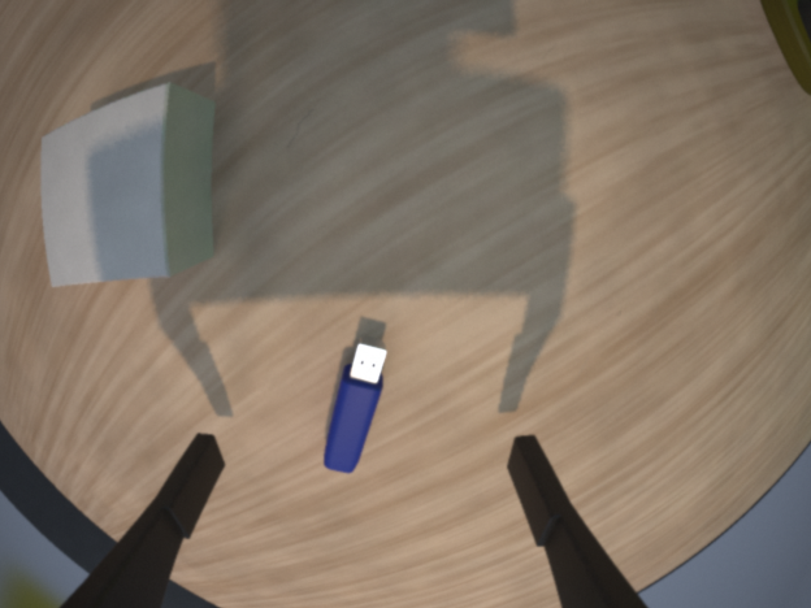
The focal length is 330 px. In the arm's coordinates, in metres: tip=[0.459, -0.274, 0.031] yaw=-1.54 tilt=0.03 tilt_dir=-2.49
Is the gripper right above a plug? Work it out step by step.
Plug: pixel (355, 407)
Spot straight below the gripper: (361, 444)
Offset right in the picture ≈ -0.002 m
Offset up in the picture ≈ 0.015 m
Picture right, in the arm's axes = (cos(yaw), sin(yaw)) = (cos(-1.54), sin(-1.54)) = (0.031, -1.000)
Picture up, in the arm's axes = (-sin(yaw), cos(yaw)) = (1.000, 0.031)
Move = offset right × picture right + offset up × picture up = -0.002 × (0.031, -1.000) + 0.015 × (1.000, 0.031) = (0.015, 0.002) m
New position = tip + move = (0.459, -0.274) + (0.015, 0.002) = (0.474, -0.272) m
Length of the move = √(0.015² + 0.002²) = 0.015 m
Lined up (within 0.02 m)? 0.015 < 0.02, so yes
